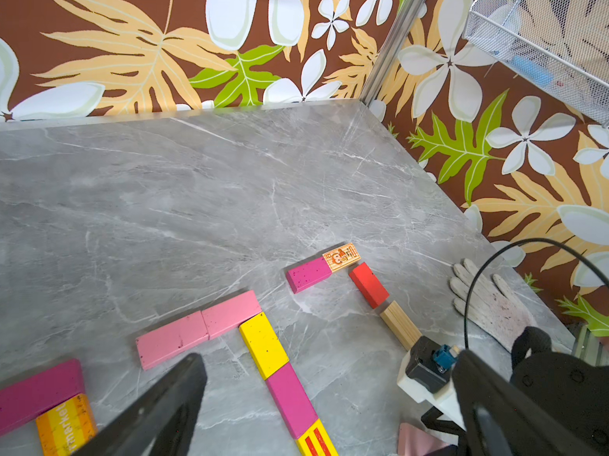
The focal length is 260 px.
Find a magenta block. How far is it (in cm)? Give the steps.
Position in the image: (287, 390)
Endpoints: (278, 407), (306, 394)
Span in the image = sqrt((306 - 278)^2 + (407 - 394)^2) = 31 px
Physical span: about 3.1 cm
Depth = focal length * physical span / span in the image = 260 * 3.1 / 31 = 26.0 cm
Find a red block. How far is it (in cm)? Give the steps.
Position in the image: (370, 286)
Endpoints: (356, 268), (382, 302)
Span in the image = sqrt((382 - 356)^2 + (302 - 268)^2) = 43 px
Physical span: about 6.0 cm
Depth = focal length * physical span / span in the image = 260 * 6.0 / 43 = 36.3 cm
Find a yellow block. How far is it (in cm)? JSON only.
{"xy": [258, 335], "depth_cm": 29.5}
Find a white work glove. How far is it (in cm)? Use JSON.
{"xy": [497, 311], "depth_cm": 47.2}
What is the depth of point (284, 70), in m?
0.562
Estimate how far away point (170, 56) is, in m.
0.416
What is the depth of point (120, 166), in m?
0.361
